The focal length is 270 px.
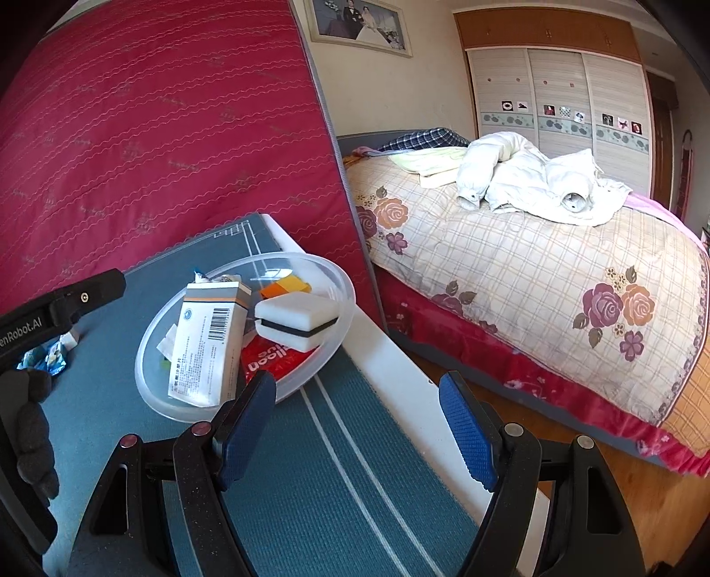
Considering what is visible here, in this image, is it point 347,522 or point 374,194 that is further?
point 374,194

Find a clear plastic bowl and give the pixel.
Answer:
(151, 382)

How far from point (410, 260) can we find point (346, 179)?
35.0cm

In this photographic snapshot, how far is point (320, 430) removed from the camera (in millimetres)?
170

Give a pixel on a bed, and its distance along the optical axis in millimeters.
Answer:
[532, 266], 673 millimeters

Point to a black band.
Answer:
(301, 332)

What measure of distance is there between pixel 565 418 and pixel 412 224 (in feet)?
2.80

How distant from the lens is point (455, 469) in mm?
136

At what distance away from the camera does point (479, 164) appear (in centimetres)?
77.5

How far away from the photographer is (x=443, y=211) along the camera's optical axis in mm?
883

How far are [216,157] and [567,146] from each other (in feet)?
11.14

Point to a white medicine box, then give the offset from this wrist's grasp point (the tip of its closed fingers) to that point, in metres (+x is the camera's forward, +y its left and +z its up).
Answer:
[208,337], offset (0.058, 0.114, 0.008)

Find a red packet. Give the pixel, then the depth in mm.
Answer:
(270, 360), 191 mm

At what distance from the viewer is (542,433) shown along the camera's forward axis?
688mm

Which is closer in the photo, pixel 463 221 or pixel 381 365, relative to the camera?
pixel 381 365

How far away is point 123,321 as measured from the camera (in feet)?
1.06

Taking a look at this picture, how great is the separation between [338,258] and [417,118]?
2035 mm

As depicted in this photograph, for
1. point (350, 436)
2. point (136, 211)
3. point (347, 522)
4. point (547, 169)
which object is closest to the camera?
point (347, 522)

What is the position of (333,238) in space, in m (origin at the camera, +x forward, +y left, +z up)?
(0.835, 0.068, 0.196)

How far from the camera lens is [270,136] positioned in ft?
2.23

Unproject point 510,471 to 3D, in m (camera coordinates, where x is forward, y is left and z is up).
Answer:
(0.053, -0.041, -0.045)

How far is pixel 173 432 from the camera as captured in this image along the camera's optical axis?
17.0cm
